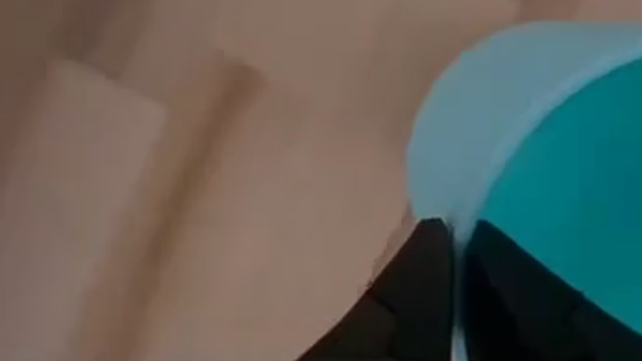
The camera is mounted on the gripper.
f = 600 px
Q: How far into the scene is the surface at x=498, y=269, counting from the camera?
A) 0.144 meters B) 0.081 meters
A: B
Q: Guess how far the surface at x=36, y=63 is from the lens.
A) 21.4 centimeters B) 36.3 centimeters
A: A
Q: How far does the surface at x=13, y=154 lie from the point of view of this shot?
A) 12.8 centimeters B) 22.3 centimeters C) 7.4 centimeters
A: B
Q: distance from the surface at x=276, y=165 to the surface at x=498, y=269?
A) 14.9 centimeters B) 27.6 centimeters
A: A
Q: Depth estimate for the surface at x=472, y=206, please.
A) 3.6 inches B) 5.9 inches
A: A
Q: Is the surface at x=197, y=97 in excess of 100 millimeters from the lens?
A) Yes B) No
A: A
